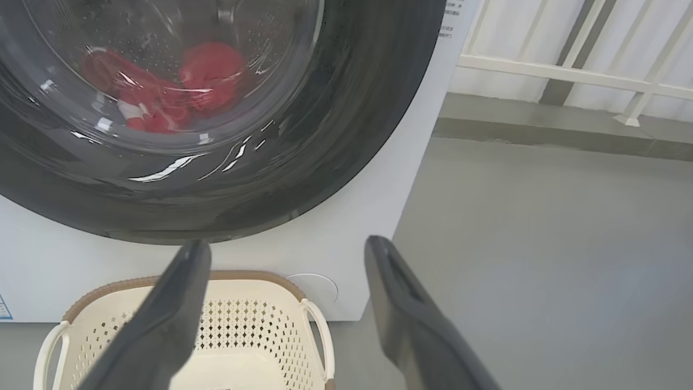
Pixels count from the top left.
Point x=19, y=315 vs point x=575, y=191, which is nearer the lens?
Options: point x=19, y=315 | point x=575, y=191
point x=19, y=315
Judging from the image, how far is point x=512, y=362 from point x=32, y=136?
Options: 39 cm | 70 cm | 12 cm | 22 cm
70 cm
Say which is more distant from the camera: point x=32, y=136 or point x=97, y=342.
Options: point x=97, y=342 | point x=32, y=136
point x=97, y=342
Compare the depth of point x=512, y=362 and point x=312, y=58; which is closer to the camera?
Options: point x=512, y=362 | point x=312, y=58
point x=312, y=58
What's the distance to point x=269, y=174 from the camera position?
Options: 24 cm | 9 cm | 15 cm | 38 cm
38 cm
